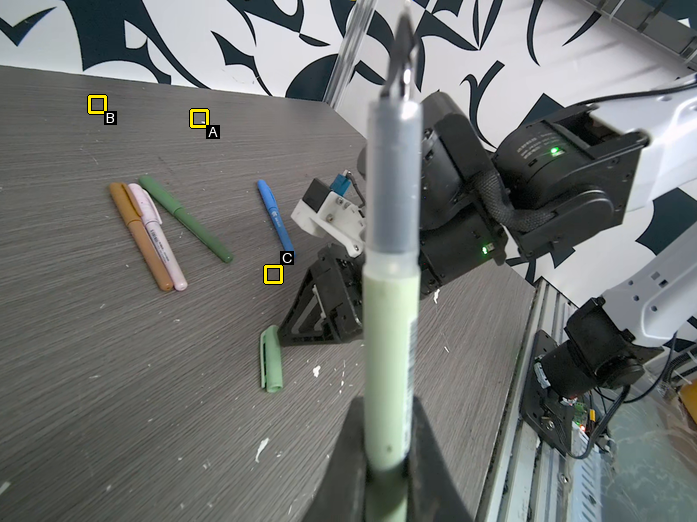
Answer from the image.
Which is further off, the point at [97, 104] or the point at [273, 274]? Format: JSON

{"result": "point at [97, 104]"}

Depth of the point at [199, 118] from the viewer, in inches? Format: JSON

{"result_in": 20.0}

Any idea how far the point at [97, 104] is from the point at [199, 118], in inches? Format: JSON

{"result_in": 4.9}

